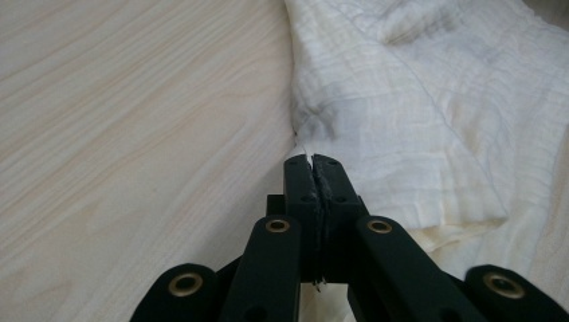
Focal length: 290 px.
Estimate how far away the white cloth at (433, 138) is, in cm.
17.3
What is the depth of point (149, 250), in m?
0.136
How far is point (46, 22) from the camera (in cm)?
20.7
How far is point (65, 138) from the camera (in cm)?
16.2
